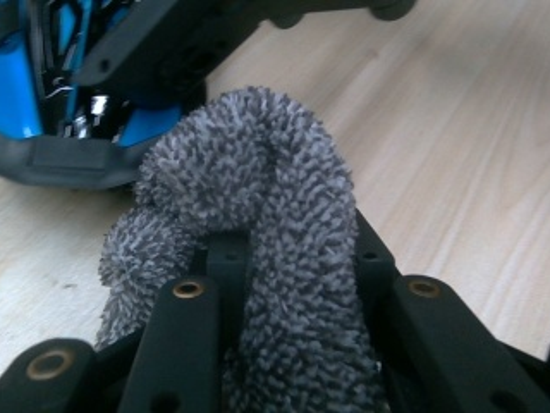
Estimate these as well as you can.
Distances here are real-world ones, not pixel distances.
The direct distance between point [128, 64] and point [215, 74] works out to 6.8 cm.
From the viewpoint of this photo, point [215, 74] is 14.0 cm away.
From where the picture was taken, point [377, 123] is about 15.2 cm away.
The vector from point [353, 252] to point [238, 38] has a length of 5.1 cm.
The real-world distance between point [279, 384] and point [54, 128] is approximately 7.9 cm.
